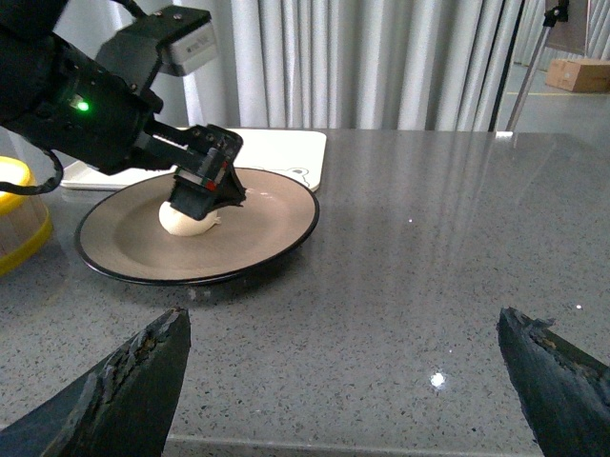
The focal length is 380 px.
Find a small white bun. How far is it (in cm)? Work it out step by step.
Location: (176, 223)
Opposite edges: (159, 216), (212, 226)
Size in the image = sqrt((212 - 159)**2 + (226 - 216)**2) = 54 px
Physical size ~ 5.2 cm
Distance from the camera = focal length * physical size / size in the image = 380 * 5.2 / 54 = 36.6 cm
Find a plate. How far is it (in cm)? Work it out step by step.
Location: (124, 243)
Opposite edges: (77, 239), (318, 217)
Size in the image = sqrt((318 - 77)**2 + (239 - 217)**2) = 242 px
Physical size ~ 21.1 cm
Distance from the camera = focal length * physical size / size in the image = 380 * 21.1 / 242 = 33.1 cm
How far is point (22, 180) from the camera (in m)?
0.391
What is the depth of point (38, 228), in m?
0.405
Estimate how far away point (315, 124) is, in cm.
78.9
